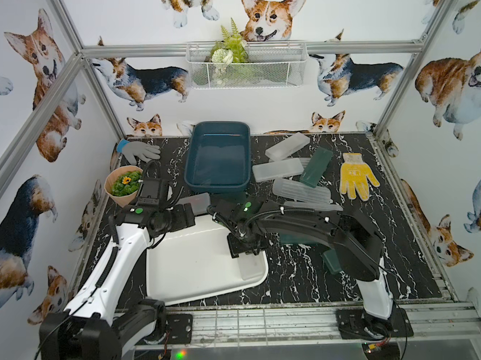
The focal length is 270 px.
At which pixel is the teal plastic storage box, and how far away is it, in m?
(218, 156), 1.159 m
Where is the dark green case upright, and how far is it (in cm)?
(317, 168), 107.8 cm
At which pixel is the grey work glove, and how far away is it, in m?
(133, 150), 1.185 m
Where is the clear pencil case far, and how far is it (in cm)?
(279, 150), 113.9 cm
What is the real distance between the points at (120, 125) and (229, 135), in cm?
49.4
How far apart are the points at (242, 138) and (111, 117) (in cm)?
56.6
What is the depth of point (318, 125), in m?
1.26
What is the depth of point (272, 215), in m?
0.59
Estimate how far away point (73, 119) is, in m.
0.91
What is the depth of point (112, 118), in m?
1.15
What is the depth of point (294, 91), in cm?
112.9
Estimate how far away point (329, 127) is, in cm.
126.8
